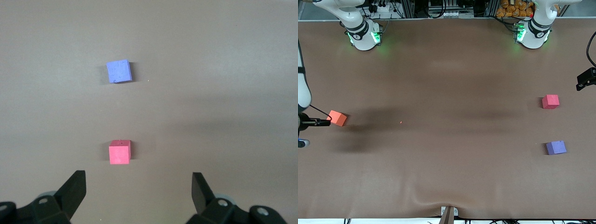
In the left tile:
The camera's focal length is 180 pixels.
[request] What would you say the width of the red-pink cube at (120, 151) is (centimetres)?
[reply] 6.8 centimetres.
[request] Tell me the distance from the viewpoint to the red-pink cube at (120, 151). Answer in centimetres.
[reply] 55.9 centimetres.
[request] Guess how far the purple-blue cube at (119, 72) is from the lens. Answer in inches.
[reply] 20.3 inches.
